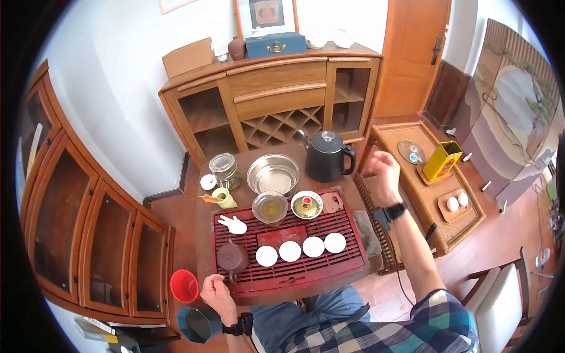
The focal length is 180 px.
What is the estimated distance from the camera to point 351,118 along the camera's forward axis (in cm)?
174.3

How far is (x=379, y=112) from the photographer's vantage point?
1753 mm

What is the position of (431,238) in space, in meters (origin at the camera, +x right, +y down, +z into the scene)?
(0.517, 0.240, 0.507)

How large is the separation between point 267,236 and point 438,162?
73.8cm

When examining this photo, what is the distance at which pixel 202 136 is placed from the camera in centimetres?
133.4

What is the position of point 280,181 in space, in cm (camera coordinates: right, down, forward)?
(-4.7, 2.5, 62.0)

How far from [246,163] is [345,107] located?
1.34 metres

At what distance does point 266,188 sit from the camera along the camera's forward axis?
604 millimetres

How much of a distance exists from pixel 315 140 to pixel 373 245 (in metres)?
0.37

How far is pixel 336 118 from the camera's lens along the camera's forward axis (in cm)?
180.4

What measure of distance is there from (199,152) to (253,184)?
0.74 meters

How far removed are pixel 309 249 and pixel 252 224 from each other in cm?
18.5

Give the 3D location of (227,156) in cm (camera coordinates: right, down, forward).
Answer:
(-22.9, -5.9, 59.0)

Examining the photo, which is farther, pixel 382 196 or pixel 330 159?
pixel 330 159

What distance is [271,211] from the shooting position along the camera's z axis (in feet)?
1.47

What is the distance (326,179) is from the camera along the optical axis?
0.65 m

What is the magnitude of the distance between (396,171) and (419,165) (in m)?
0.41

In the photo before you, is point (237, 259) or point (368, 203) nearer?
point (237, 259)

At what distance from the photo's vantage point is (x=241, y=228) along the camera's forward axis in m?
0.48

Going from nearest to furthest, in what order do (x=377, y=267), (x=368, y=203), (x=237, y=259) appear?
(x=237, y=259) → (x=377, y=267) → (x=368, y=203)

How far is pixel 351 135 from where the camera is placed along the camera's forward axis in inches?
55.83

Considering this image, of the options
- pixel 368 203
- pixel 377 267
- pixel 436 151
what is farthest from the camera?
pixel 368 203

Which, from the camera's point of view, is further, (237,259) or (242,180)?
(242,180)
